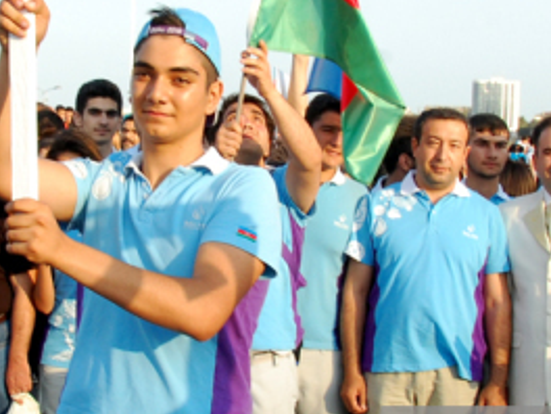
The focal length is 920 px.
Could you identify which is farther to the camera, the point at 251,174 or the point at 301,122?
the point at 301,122

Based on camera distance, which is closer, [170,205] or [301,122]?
[170,205]

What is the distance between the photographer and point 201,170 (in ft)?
8.04

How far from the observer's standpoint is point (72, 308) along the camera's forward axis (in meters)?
4.57

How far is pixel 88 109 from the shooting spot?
20.8 ft

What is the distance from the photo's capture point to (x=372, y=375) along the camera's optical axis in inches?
169

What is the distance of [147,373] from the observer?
7.66ft

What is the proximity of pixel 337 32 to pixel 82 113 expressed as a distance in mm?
2553

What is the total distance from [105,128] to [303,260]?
241 centimetres

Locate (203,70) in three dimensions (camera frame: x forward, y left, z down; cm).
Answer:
(246, 19, -36)

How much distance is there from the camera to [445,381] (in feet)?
13.8

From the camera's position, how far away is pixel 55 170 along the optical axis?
244 cm

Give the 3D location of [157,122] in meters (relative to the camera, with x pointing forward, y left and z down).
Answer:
(2.38, 0.30, -0.22)

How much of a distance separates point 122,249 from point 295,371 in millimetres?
1944

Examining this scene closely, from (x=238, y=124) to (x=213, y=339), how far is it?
5.80 feet

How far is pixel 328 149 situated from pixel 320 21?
2.17 ft

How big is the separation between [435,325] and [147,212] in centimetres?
210

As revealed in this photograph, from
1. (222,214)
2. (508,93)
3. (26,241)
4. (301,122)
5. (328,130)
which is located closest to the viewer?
(26,241)

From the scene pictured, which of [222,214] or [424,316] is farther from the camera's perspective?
[424,316]

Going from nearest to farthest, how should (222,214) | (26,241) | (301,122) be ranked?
(26,241), (222,214), (301,122)

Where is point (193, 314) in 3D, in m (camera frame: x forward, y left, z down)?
(2.07, 0.19, 0.24)

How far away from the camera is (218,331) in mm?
2253

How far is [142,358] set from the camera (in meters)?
2.34
